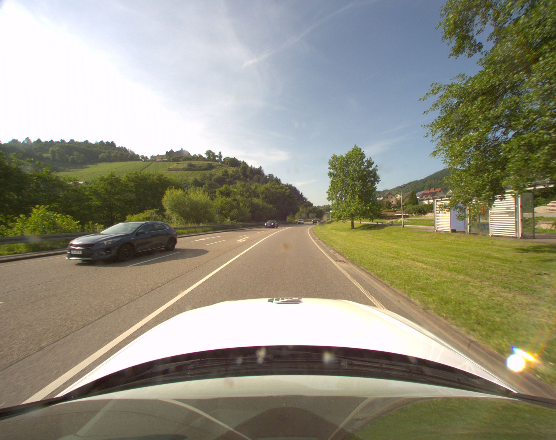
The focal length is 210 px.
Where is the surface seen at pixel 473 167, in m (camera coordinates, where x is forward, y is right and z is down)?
(5.81, 5.35, -1.40)

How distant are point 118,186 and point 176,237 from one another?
53330 mm

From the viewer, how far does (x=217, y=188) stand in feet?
153

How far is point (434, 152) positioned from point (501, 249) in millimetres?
7060

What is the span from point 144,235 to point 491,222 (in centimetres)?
1847

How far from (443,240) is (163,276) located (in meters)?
15.1

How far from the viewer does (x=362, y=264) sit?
6490mm

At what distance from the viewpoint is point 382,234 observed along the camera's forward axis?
19.9 m

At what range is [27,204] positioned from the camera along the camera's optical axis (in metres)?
23.8

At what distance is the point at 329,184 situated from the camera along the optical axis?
31.0 m

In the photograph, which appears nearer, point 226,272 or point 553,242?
point 226,272

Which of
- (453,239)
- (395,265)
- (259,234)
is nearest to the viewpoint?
(395,265)

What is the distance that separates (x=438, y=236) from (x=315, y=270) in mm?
12896

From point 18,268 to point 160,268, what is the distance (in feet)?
14.7

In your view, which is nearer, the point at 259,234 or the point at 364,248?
the point at 364,248

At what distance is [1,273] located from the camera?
5940 millimetres

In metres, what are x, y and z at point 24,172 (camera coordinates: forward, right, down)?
(24.61, -30.42, -5.35)

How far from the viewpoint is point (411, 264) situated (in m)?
6.57

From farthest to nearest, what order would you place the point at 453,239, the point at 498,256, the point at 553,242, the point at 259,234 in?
the point at 259,234 → the point at 453,239 → the point at 553,242 → the point at 498,256

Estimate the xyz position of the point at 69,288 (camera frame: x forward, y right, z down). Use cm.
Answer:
(461, -470, 153)

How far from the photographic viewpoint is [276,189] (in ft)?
224

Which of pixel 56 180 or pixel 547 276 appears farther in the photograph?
pixel 56 180

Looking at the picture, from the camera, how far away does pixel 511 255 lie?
798cm
